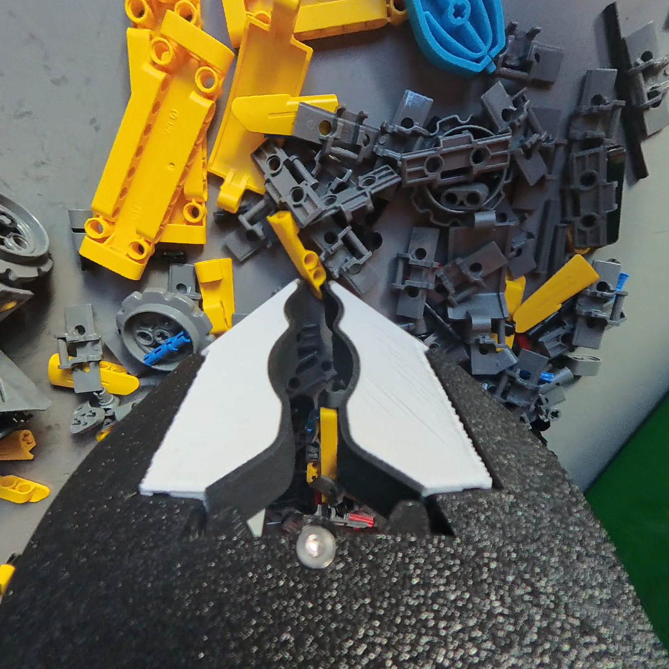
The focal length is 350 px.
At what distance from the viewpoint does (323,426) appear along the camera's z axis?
0.169 metres

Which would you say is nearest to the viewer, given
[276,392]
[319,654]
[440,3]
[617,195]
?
[319,654]

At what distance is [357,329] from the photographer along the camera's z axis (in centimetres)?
10.7

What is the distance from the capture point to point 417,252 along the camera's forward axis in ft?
0.497

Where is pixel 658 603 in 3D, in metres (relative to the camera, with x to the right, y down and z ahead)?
(0.132, 0.110, 0.156)

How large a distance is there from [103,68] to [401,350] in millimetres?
146

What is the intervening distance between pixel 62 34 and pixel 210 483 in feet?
0.531

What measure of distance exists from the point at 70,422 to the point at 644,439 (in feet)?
0.939

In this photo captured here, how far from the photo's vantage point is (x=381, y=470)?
0.069 m

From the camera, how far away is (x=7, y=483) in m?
0.170

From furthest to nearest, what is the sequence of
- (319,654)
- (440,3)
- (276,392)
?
(440,3)
(276,392)
(319,654)

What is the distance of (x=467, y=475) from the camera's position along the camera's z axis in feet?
0.223

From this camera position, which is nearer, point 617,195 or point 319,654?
point 319,654

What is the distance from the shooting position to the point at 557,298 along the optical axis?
158mm

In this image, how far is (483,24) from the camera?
11.7 centimetres

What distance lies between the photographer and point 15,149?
0.127 meters

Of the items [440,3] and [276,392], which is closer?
[276,392]

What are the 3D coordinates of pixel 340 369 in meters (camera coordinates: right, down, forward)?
(0.001, 0.011, 0.110)

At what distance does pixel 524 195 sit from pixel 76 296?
195 mm

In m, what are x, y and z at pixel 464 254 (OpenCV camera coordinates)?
(0.054, -0.033, 0.149)

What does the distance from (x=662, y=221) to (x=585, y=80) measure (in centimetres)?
7.1

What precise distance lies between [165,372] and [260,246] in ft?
0.236
